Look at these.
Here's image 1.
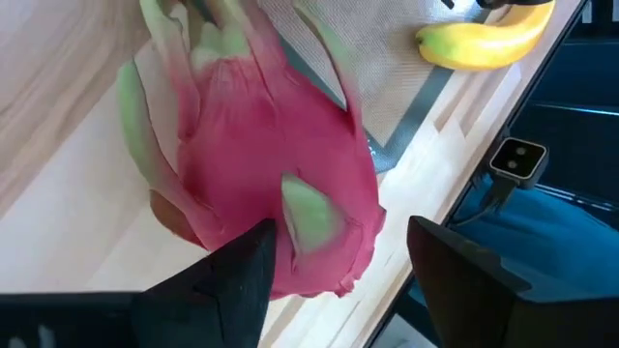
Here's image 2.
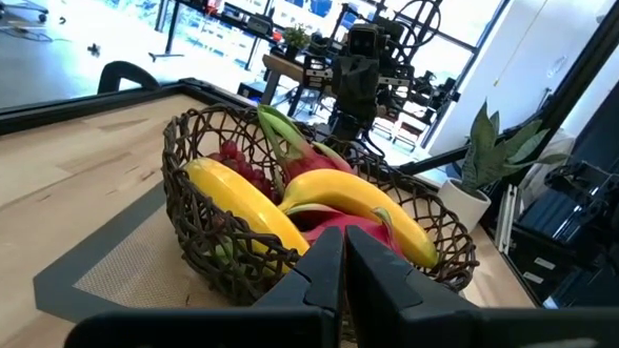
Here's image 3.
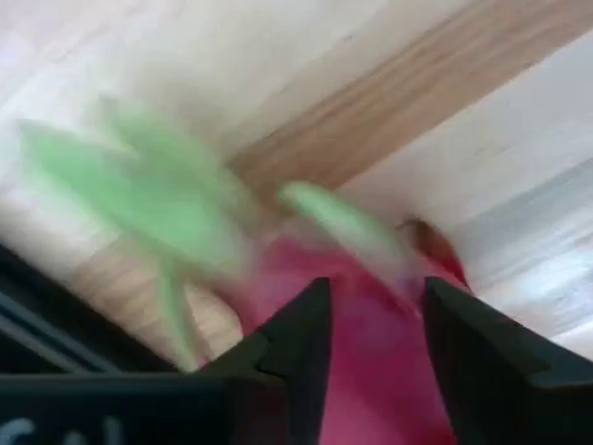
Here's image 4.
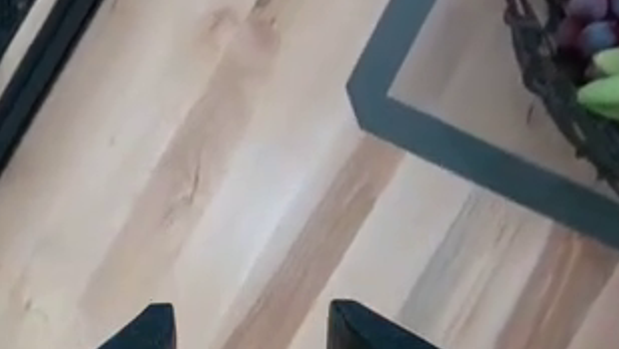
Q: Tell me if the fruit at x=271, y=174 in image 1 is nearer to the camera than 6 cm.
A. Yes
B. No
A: B
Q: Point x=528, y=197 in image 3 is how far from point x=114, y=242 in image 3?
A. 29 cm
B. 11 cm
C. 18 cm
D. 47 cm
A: C
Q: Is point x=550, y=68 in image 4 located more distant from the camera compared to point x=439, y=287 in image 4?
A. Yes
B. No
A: B
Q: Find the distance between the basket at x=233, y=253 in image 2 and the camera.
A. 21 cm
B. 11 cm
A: A
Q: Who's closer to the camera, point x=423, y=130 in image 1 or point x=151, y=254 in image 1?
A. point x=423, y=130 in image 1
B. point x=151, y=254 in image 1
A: B
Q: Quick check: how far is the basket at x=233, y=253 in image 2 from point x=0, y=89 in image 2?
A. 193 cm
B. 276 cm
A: B
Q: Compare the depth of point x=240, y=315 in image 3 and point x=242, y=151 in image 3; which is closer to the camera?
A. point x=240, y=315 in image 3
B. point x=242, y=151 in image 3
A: B
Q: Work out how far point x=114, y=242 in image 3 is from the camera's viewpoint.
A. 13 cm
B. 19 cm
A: B
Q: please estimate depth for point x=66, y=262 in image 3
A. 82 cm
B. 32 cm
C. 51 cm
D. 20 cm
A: D
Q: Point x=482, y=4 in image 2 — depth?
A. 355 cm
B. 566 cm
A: A
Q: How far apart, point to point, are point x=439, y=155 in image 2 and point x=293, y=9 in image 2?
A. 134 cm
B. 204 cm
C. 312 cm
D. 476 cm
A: C
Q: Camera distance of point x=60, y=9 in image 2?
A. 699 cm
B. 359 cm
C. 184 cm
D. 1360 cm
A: B
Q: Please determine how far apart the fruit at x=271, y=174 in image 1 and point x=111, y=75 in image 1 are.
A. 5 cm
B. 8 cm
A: B
